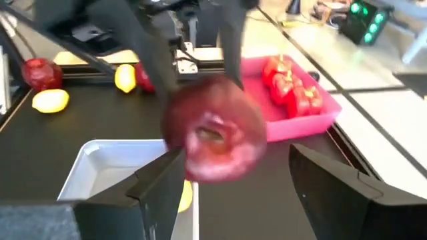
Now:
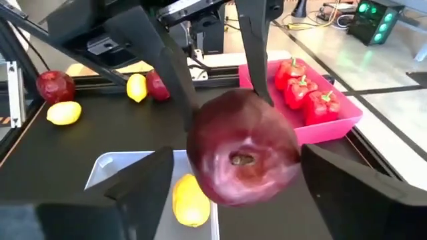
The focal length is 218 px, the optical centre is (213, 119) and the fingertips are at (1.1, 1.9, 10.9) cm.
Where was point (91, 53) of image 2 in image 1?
[77, 39]
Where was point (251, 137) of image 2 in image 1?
[217, 114]
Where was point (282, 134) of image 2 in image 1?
[248, 113]
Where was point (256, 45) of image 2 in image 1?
[228, 32]
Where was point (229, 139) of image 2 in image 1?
[197, 115]
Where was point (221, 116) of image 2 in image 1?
[192, 96]
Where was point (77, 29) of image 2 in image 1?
[61, 14]
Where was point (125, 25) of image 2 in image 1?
[106, 10]
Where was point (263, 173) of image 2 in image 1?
[230, 149]
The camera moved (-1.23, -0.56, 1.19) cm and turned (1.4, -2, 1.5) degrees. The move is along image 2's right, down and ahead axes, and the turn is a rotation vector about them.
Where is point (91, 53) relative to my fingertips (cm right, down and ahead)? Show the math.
Match in image 1: (77, 39)
Lens distortion: small
Without the rotation = (77, 39) rotated by (-1.4, 2, -1.5) degrees = (87, 50)
Shift in x = 87 − 91 = -4 px, too small to triangulate
Estimated depth ≈ 16.1 cm
Right of the camera ≈ -9.1 cm
Down from the camera ≈ -5.0 cm
From the fingertips = (right, down, depth) − fingertips = (-9.1, -5.0, 16.1) − (1.1, 1.9, 10.9) = (-10.2, -6.9, 5.2) cm
Is that point where the fingertips would close? no
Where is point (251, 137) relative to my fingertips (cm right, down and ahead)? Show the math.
Match in image 1: (217, 114)
Lens distortion: small
Without the rotation = (217, 114) rotated by (-1.4, 2, -1.5) degrees = (225, 119)
Shift in x = 225 − 251 = -26 px
Pixels from centre = 225 − 213 = 12 px
Depth = (focal length × move right − pixels from centre × move ahead) ÷ shift = (218 × (-1.23) − 12 × 1.19) ÷ (-26) = (-268.14 − 14.28) ÷ (-26) = -282.42 ÷ (-26) = 10.9 cm
Right of the camera = (x − centre x) × depth ÷ focal length = (251 − 213) × 10.9 ÷ 218 = 1.9 cm
Down from the camera = (y − centre y) × depth ÷ focal length = (137 − 119) × 10.9 ÷ 218 = 0.9 cm
From the fingertips = (right, down, depth) − fingertips = (1.9, 0.9, 10.9) − (1.1, 1.9, 10.9) = (0.8, -1.0, 0.0) cm
Is that point where the fingertips would close? yes
